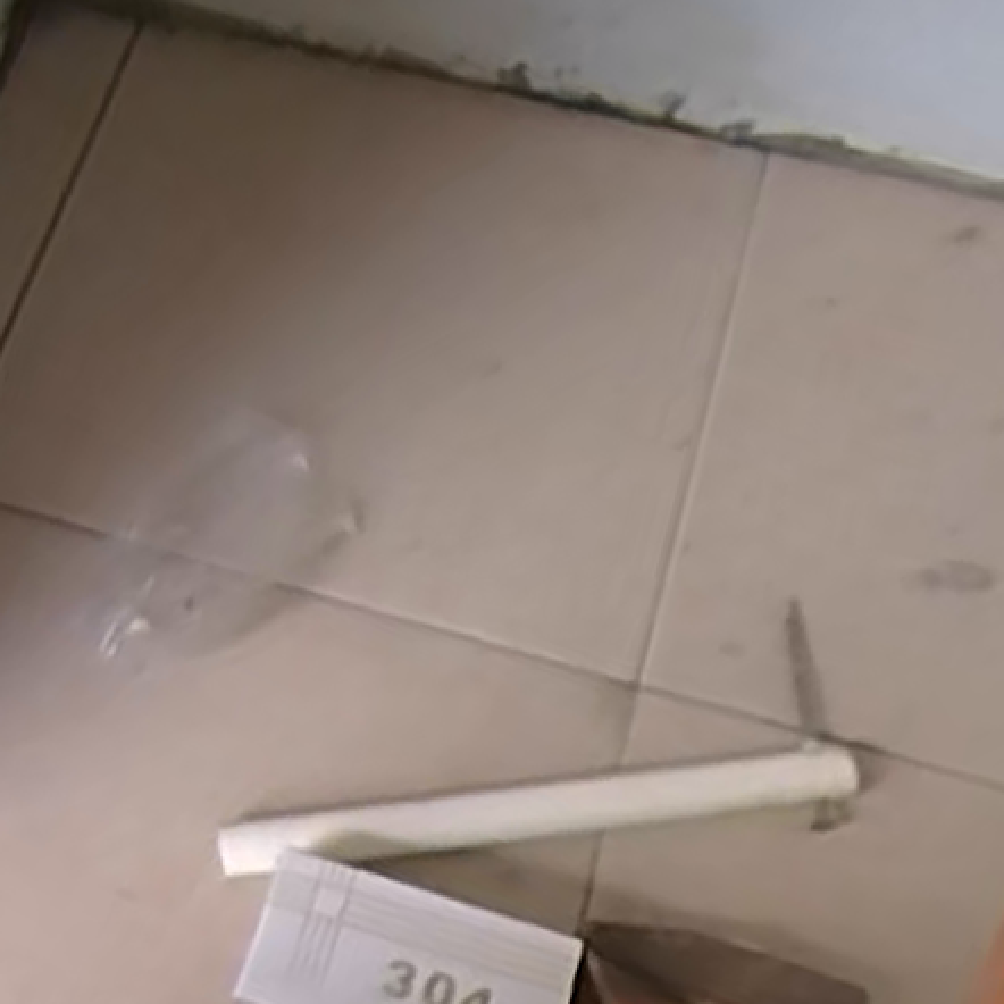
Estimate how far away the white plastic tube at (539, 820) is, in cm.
61.6
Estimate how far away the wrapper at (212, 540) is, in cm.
64.6
